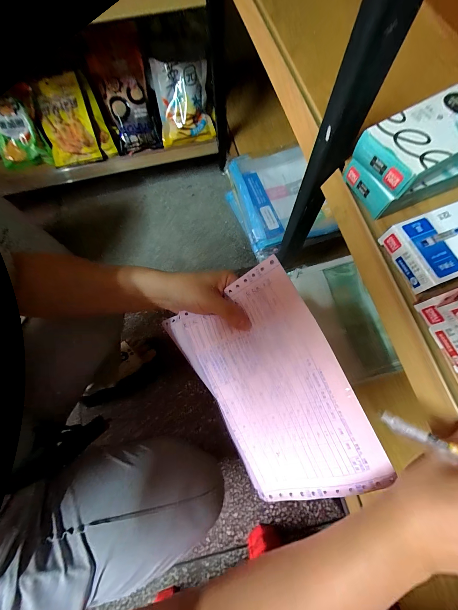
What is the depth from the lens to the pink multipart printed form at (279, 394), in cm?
26.0
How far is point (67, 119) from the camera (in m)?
0.696
